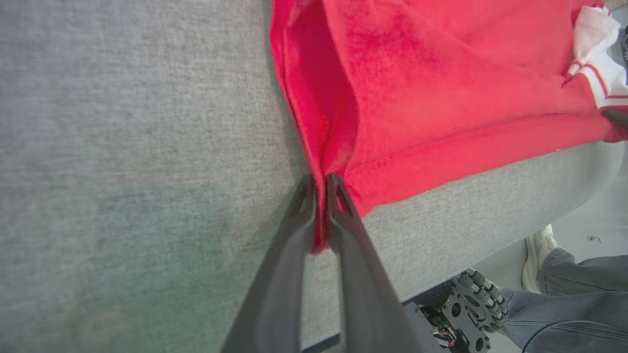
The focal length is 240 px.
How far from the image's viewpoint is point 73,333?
2.94 inches

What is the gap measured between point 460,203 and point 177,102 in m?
0.17

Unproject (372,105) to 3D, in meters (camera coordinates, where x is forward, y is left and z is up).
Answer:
(0.112, -0.027, 0.030)

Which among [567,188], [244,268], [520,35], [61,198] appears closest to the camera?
[61,198]

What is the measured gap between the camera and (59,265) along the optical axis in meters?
0.07

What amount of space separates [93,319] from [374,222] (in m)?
0.12

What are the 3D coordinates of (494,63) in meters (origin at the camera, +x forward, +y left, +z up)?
(0.152, -0.117, 0.069)

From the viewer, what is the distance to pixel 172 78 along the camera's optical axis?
8.5 centimetres

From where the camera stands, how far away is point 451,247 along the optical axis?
0.529ft

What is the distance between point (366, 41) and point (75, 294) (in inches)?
5.71

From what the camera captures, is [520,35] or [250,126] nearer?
[250,126]

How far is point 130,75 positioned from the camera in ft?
0.26

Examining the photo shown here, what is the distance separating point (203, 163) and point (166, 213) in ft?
0.07

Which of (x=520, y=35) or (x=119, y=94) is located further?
(x=520, y=35)

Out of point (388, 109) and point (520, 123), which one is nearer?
point (388, 109)

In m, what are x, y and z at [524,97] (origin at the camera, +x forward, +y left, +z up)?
(0.161, -0.146, 0.050)

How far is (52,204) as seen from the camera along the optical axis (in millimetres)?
71

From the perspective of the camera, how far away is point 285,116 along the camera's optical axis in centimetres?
10.4

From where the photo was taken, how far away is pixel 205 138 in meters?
0.09

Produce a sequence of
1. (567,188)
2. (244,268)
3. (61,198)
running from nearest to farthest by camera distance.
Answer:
(61,198) → (244,268) → (567,188)

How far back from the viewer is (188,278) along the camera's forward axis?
91 mm

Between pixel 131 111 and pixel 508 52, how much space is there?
22.1 centimetres
